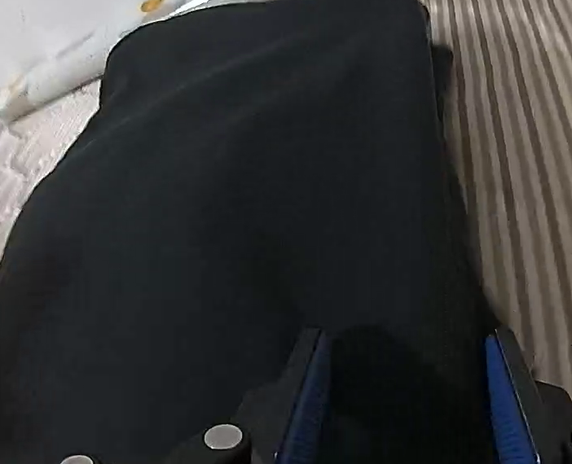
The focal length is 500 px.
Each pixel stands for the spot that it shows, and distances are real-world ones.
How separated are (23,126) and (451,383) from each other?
0.597 m

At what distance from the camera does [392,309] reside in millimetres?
132

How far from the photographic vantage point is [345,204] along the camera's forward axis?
156 mm

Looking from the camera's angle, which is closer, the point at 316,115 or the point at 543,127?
the point at 316,115

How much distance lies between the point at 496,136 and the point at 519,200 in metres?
0.041

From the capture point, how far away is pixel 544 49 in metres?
0.238

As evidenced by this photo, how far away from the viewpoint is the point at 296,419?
86 mm

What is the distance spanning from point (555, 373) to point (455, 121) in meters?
0.136

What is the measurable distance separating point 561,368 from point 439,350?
6.3 centimetres

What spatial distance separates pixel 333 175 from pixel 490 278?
7.5 centimetres

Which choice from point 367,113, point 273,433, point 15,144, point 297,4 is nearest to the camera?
point 273,433

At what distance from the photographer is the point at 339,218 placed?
15.5 cm

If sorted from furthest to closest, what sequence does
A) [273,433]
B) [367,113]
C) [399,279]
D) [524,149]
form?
[524,149] > [367,113] > [399,279] > [273,433]

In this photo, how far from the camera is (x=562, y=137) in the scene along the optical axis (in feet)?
0.660

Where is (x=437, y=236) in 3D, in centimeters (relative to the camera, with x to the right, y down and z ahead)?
(4.3, 0.1, 14.1)

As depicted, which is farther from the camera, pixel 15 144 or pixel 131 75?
pixel 15 144

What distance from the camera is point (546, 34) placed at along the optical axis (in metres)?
0.243

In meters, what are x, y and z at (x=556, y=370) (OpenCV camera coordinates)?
(0.090, 0.049, 0.151)

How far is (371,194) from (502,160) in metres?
0.092

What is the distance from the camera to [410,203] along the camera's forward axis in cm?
14.9

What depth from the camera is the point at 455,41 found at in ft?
0.903

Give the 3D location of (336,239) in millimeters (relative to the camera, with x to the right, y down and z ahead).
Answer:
(15, 2, 151)
